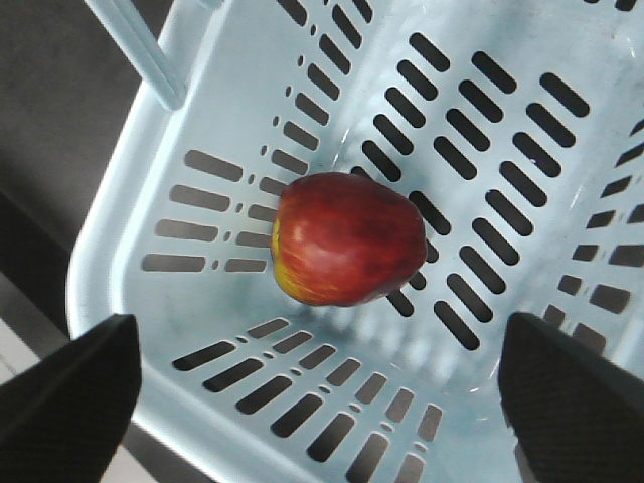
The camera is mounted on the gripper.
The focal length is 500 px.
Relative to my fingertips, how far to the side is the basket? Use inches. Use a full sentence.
Seen from the wrist camera, the basket is offset from the fingertips by 4.4 inches right.

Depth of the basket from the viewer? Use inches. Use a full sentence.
The photo places the basket at a depth of 12.1 inches.

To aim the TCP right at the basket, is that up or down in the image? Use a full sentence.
For the fingers to point right at the basket, the wrist-cam view says move up.

